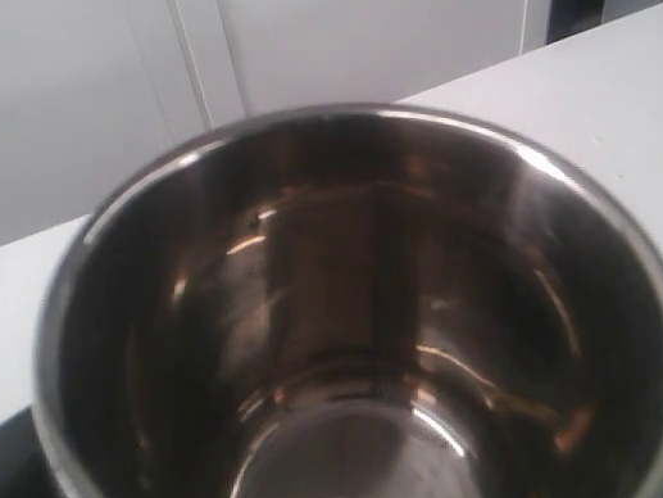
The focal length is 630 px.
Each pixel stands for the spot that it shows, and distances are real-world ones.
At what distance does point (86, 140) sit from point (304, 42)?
352 millimetres

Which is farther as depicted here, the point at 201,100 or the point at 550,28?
the point at 550,28

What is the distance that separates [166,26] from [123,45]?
2.45 inches

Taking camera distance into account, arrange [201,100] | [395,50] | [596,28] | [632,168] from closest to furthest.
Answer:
1. [632,168]
2. [596,28]
3. [201,100]
4. [395,50]

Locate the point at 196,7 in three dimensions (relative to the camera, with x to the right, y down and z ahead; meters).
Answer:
(-0.186, -0.334, 0.861)

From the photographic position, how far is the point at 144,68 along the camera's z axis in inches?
34.58

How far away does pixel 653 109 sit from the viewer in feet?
1.65

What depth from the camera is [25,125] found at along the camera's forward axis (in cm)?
85.5

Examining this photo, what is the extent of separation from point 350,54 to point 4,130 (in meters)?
0.51

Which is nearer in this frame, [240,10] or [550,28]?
[240,10]

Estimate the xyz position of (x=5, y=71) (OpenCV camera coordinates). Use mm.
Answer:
(-412, -226, 805)

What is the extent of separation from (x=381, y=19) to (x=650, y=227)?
0.69 meters

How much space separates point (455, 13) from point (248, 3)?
0.36 m

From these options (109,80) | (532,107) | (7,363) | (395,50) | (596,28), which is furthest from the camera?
(395,50)

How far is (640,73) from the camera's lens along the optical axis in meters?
0.54

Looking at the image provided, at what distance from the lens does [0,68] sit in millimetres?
799

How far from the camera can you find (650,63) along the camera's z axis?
1.811ft

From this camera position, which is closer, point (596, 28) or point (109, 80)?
point (596, 28)

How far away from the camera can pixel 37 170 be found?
2.952 ft

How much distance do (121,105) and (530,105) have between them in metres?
0.60

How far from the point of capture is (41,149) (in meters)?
0.89

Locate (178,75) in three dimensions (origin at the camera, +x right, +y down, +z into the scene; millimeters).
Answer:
(-221, -252, 907)

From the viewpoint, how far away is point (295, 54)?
964mm
